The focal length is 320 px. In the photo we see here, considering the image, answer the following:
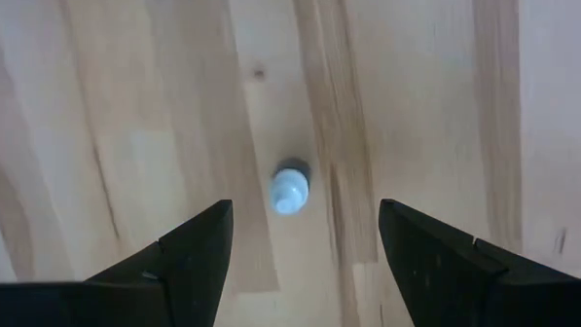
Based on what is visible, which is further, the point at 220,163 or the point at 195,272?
the point at 220,163

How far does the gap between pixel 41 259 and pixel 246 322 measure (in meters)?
0.140

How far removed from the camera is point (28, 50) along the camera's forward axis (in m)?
0.172

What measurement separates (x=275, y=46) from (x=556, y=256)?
0.179 meters

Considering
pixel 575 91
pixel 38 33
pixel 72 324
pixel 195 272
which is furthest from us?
pixel 38 33

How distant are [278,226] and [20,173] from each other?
0.530 ft

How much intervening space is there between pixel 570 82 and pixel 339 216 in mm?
124

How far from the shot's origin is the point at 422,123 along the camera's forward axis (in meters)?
0.158

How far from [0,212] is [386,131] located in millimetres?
241

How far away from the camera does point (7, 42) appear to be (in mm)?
172

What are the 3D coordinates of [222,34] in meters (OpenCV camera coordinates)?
(-0.035, -0.065, 0.159)

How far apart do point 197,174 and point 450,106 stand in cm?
13.6

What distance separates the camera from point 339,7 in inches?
5.94

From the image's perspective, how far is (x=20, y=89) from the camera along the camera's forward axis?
17.7 cm

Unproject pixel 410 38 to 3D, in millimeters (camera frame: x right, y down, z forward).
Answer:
(57, -59, 150)

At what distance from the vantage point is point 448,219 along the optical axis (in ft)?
0.546

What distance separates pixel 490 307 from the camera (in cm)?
6.1

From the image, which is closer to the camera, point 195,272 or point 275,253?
point 195,272

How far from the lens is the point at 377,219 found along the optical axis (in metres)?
0.171

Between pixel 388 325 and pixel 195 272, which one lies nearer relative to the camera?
pixel 195 272

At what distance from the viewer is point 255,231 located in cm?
18.0

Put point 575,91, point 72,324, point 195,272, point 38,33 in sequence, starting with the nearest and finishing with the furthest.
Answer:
1. point 72,324
2. point 195,272
3. point 575,91
4. point 38,33

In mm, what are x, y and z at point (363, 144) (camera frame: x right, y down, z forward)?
(37, -10, 163)
